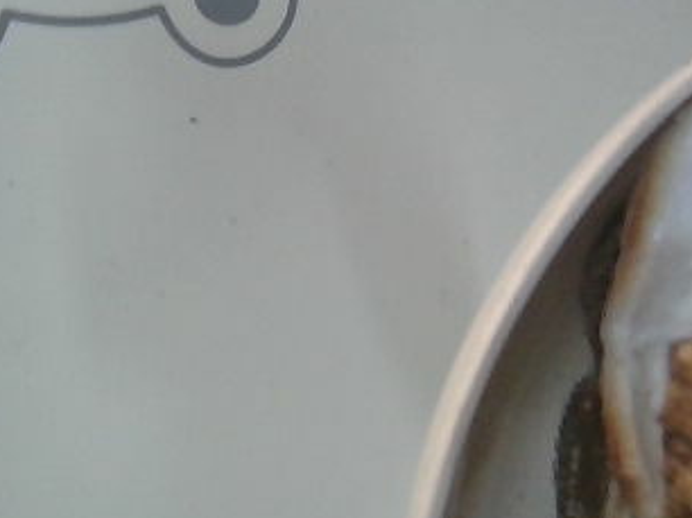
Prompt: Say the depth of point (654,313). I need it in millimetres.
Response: 161

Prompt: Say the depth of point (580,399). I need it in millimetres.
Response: 173

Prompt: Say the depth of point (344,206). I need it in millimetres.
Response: 242

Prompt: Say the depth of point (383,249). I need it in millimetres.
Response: 245

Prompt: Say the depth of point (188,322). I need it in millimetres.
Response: 230

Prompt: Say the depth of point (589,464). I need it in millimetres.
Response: 171

